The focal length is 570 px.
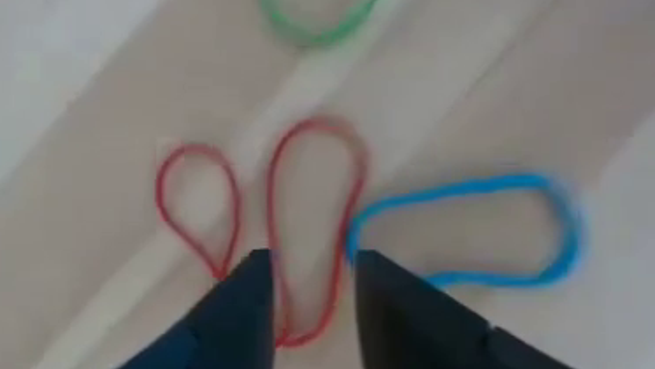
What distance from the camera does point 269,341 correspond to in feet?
0.288

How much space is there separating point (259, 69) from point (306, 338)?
8.7cm

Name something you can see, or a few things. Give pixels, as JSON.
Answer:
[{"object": "blue band", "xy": [471, 229]}, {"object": "red rubber band", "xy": [315, 199]}]

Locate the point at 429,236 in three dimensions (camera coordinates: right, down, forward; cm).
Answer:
(3.1, 1.6, 18.7)

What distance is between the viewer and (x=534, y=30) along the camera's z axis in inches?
7.51

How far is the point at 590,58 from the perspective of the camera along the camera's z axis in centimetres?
19.3

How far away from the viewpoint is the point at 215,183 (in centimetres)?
17.8

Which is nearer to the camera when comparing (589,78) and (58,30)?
(58,30)

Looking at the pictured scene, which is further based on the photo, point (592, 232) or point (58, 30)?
point (592, 232)

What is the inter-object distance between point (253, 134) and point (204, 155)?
1.7cm

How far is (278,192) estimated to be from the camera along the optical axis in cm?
18.1

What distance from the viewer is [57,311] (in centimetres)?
17.2

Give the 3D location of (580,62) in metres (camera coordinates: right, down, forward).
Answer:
(0.079, -0.039, 0.192)

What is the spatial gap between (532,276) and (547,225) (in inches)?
0.66

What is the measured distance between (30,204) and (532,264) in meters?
0.161

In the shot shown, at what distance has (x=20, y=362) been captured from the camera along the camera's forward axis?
0.171 metres

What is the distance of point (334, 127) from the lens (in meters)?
0.183

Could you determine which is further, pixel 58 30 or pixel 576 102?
pixel 576 102
